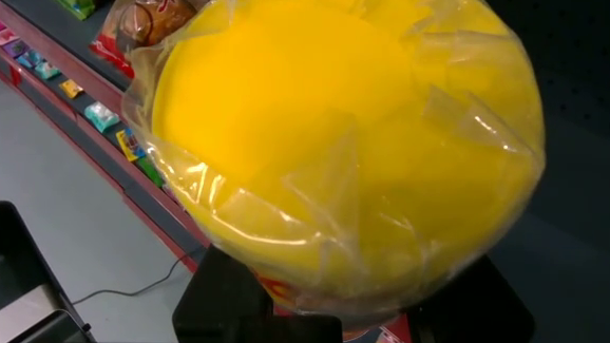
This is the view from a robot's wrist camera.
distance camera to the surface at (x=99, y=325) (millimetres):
1203
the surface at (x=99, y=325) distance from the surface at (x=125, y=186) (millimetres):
507
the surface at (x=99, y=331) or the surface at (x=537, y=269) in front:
surface at (x=537, y=269)
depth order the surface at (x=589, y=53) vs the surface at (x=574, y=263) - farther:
surface at (x=589, y=53)
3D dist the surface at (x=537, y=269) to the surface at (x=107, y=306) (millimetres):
1362
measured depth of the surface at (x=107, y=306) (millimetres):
1236
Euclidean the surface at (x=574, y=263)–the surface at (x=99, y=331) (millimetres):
1371
